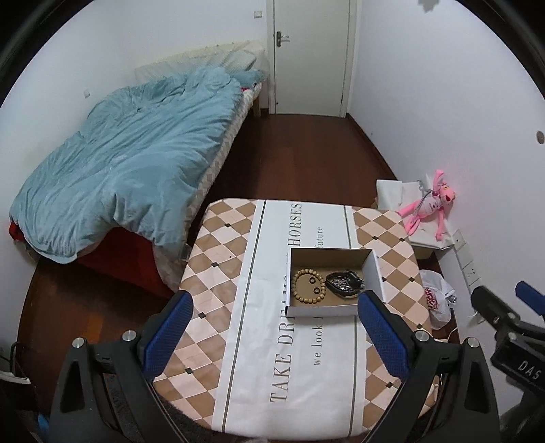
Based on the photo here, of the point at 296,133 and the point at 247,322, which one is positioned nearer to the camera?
the point at 247,322

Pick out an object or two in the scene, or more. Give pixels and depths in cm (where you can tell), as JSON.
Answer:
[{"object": "blue duvet", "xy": [129, 170], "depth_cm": 43.5}, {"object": "shallow cardboard box", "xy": [375, 272], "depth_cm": 37.5}, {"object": "closed door", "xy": [310, 58], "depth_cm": 164.8}, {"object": "wooden bead bracelet", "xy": [308, 285]}, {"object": "chequered table", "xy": [211, 272], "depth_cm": 44.5}]

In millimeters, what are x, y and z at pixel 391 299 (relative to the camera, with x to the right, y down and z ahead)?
(262, 149, 394)

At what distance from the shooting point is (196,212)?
2.084 ft

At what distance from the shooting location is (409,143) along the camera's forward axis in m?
1.056

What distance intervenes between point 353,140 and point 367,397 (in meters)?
2.071

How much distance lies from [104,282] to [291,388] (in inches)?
43.87

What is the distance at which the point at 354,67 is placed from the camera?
5.453 ft

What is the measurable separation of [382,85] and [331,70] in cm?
83.1

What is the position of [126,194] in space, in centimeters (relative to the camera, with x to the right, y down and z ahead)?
(-35.0, -8.8, 40.3)

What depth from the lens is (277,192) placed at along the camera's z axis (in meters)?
1.304

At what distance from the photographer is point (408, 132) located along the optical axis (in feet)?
3.409

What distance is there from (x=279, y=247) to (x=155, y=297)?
0.719 m

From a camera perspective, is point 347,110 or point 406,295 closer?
point 406,295

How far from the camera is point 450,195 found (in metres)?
0.686

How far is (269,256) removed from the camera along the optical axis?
1.557 ft

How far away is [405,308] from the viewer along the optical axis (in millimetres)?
376
